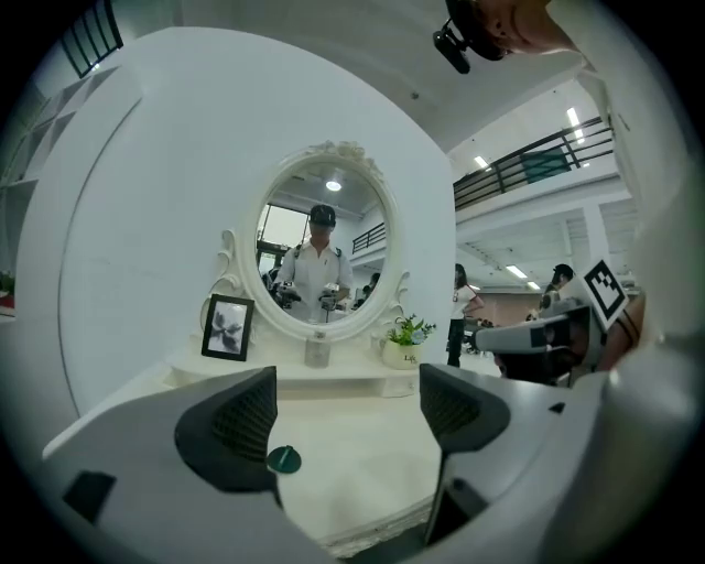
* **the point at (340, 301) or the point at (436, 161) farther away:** The point at (436, 161).
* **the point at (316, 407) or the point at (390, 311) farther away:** The point at (390, 311).
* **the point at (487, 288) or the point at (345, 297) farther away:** The point at (487, 288).
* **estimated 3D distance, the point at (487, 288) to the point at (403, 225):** 5982 mm.
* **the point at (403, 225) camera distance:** 629 mm.
